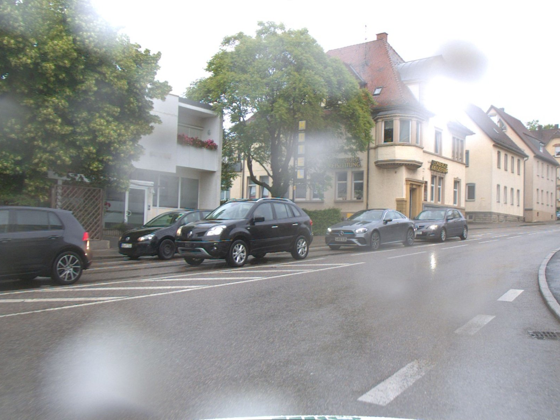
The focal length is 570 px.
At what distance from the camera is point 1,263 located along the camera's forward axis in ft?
32.1

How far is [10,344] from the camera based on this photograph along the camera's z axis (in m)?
5.74

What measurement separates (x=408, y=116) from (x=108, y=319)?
3378 cm

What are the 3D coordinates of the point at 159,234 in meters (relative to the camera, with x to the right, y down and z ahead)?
(-3.64, 0.71, 17.14)

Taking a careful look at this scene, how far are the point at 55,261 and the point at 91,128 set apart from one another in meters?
9.93

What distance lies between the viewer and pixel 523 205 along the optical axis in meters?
59.5

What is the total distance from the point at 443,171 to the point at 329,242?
84.3 feet

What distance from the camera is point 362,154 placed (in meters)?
40.4

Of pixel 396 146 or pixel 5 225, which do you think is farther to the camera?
pixel 396 146

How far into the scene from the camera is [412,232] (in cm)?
2232

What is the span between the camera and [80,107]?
1933cm

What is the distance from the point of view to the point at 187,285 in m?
10.3

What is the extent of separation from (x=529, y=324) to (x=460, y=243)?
15002 mm

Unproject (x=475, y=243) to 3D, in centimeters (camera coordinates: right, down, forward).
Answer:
(767, 124, 2204)

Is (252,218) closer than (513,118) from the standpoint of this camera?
Yes

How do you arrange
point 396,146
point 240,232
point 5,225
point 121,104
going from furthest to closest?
point 396,146
point 121,104
point 240,232
point 5,225

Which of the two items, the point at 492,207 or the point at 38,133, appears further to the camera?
the point at 492,207

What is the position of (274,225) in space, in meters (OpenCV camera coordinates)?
(-0.15, 0.40, 15.22)

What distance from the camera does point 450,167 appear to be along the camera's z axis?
4440 cm

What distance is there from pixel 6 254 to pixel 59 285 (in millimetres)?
1016

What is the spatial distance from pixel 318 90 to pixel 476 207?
93.5 ft

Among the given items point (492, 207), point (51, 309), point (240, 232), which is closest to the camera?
point (51, 309)

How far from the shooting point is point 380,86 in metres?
41.2
